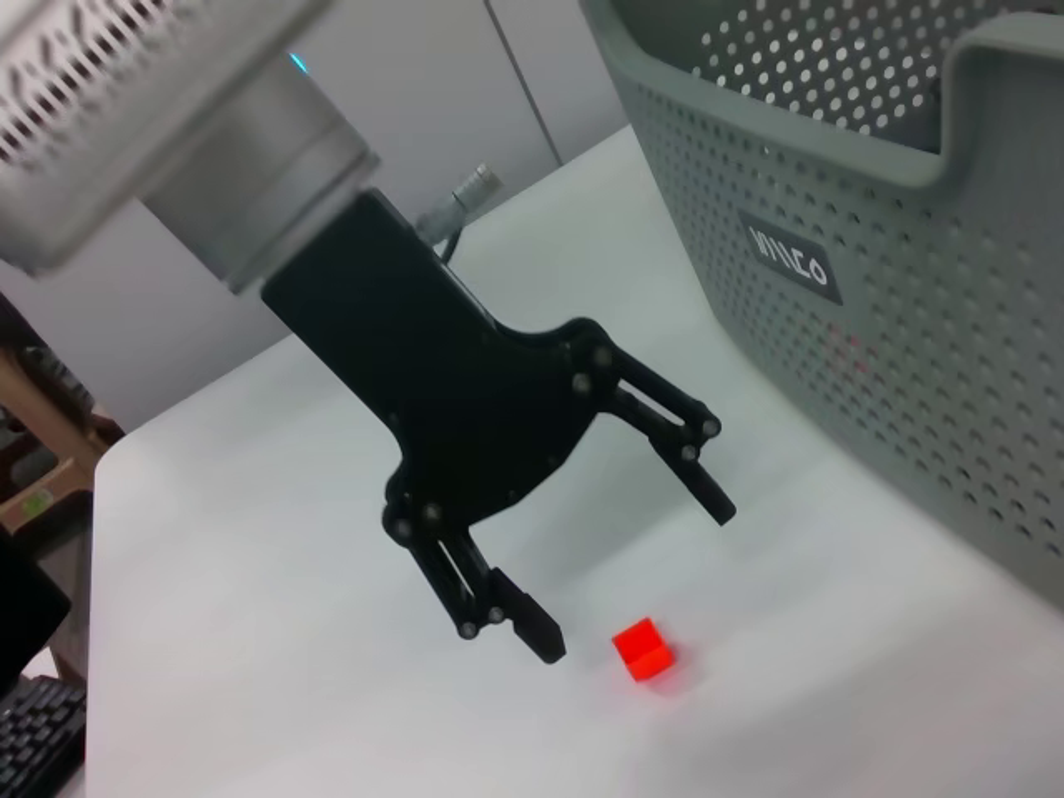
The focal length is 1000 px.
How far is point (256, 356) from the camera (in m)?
0.712
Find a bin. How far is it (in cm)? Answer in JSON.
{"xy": [931, 283], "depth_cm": 24.8}
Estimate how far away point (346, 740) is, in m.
0.388
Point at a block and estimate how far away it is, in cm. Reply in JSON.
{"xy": [644, 650], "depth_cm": 34.0}
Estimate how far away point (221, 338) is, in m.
0.747
